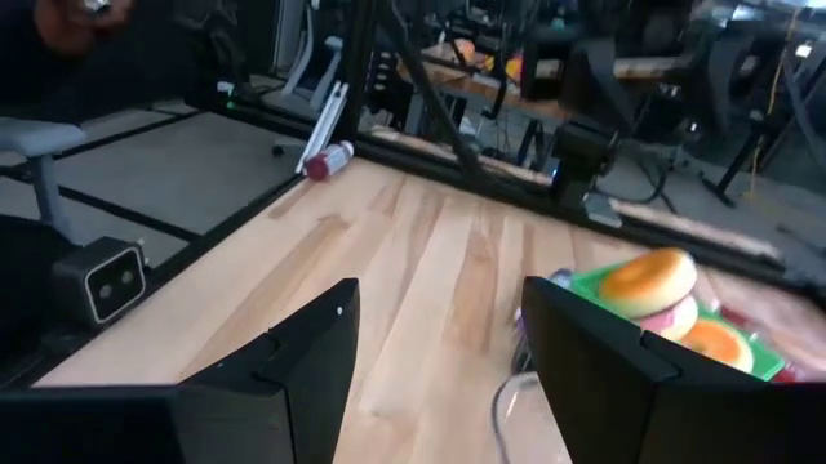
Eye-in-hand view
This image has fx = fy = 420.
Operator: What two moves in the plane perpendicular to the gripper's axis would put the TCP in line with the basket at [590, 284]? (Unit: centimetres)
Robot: 16.0 cm right / 13.5 cm down
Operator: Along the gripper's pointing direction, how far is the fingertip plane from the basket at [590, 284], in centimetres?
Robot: 26.0 cm
